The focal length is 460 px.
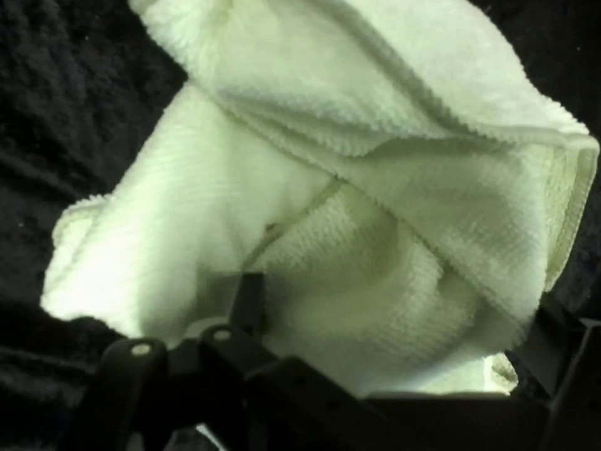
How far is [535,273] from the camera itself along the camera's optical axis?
12.7 cm

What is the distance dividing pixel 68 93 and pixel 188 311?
81 mm

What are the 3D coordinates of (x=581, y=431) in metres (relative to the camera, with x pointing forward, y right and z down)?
(0.076, 0.046, 0.034)

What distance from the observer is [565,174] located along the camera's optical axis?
0.147 meters

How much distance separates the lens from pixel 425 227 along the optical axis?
135 millimetres

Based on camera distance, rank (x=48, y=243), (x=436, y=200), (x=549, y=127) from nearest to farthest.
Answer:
(x=549, y=127), (x=436, y=200), (x=48, y=243)

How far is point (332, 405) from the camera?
84 millimetres

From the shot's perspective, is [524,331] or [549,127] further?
[524,331]

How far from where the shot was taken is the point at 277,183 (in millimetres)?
141

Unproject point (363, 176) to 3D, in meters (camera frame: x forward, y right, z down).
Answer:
(0.139, 0.019, -0.015)

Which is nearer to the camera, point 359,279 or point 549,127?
point 549,127

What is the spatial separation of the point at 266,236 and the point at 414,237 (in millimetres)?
46

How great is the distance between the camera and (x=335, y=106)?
111 millimetres

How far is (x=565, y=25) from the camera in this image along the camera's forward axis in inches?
6.60

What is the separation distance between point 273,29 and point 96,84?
71 mm

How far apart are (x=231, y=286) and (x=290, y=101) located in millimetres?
66

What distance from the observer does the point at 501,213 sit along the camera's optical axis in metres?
0.124

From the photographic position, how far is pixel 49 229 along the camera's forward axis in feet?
0.530

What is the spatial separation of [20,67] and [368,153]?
11.2 centimetres

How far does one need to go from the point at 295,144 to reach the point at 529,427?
9.0 cm

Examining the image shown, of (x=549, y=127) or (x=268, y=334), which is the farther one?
(x=268, y=334)

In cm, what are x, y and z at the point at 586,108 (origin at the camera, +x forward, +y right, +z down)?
(18.0, 11.1, -4.5)

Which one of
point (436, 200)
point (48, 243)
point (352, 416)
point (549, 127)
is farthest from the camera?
point (48, 243)
